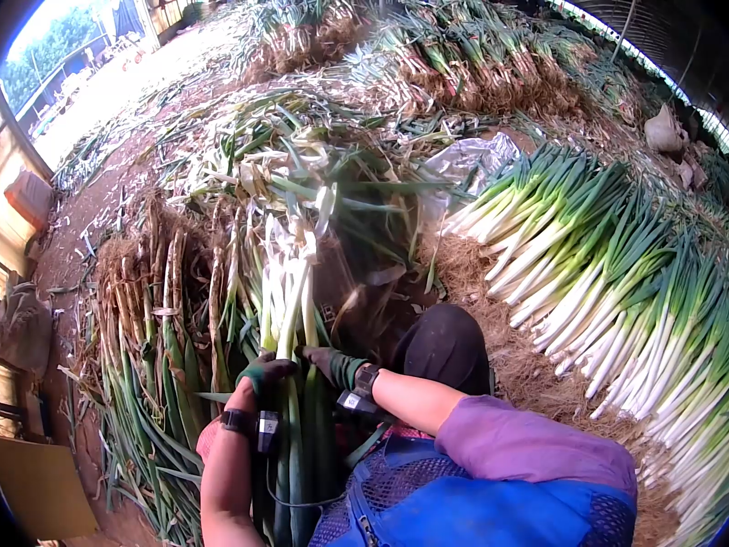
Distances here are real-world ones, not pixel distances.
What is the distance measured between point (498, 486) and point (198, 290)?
803 mm

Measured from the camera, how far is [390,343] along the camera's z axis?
79.7 centimetres

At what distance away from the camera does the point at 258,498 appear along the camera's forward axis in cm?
30.2

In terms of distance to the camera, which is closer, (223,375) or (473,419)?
(473,419)

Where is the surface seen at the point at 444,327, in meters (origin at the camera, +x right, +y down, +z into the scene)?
(0.144, 0.097, 0.484)

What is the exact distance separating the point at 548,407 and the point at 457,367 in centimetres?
49.4

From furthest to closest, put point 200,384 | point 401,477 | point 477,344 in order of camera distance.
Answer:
1. point 200,384
2. point 477,344
3. point 401,477

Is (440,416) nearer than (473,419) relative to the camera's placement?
No

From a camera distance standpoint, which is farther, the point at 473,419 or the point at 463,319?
the point at 463,319

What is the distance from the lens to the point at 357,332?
0.867m

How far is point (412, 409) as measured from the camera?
0.396m

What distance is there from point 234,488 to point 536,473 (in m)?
0.355

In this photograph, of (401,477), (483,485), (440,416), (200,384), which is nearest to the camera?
(483,485)

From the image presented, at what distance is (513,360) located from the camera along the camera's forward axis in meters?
0.755

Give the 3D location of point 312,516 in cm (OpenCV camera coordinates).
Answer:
(-7.8, 34.7, 28.4)

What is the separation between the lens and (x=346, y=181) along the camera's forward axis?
100.3 centimetres

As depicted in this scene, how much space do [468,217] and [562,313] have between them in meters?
0.485

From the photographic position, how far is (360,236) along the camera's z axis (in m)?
1.000

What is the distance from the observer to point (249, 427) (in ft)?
1.143

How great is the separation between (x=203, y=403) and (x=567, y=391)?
93.6 cm

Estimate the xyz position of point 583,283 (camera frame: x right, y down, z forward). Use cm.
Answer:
(71.9, 2.9, 71.7)

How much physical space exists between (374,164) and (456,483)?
3.515ft

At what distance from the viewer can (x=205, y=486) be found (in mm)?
248
